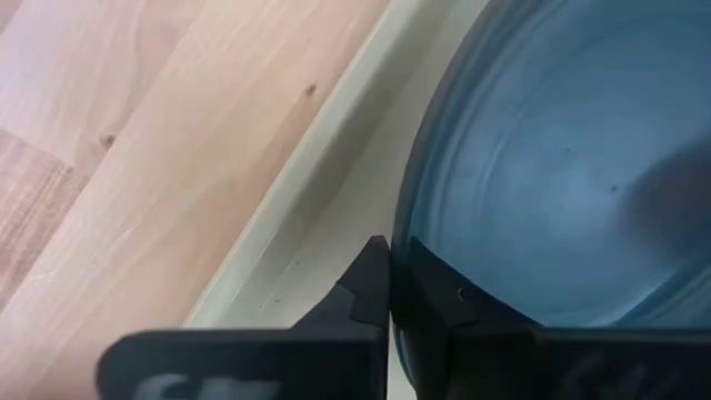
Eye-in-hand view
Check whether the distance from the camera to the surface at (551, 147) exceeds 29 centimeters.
no
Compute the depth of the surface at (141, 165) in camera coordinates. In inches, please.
approx. 4.7 inches
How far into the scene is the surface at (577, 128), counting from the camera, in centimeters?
approx. 12.1 centimeters
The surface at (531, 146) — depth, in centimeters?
approx. 11.9 centimeters
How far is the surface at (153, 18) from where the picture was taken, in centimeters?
approx. 11.5 centimeters
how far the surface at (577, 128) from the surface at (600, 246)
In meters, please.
approx. 0.049 meters
